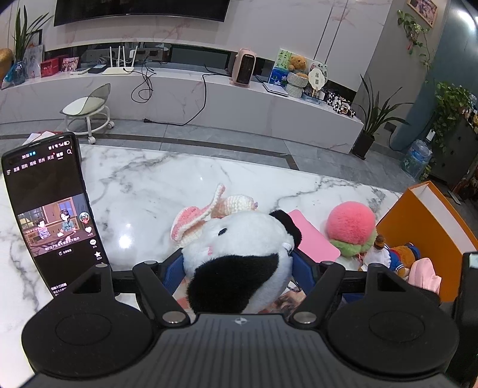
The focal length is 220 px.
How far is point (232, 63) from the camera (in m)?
1.367
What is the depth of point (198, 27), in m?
1.115
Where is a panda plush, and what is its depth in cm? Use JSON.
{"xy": [238, 267], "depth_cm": 11.2}
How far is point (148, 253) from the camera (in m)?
0.258
